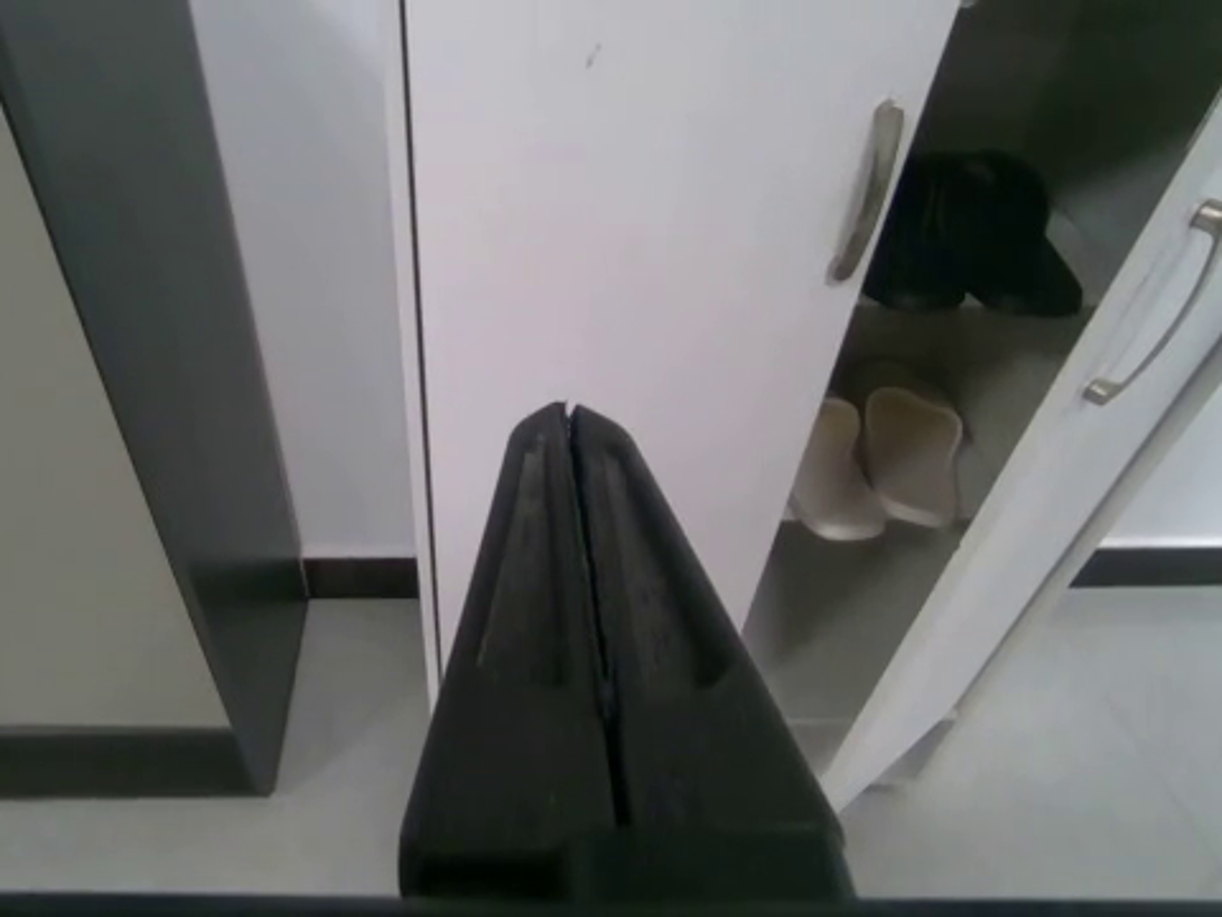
Query: Relative to the handle, is the camera's pointing error a leftward one?
1. no 2. yes
Result: 2.
Query: Would the handle mostly fit inside a crop of the image's left half?
1. no 2. yes
Result: 1.
Query: Is a left pan the correct fix for the white slipper being off-centre?
1. yes 2. no
Result: 2.
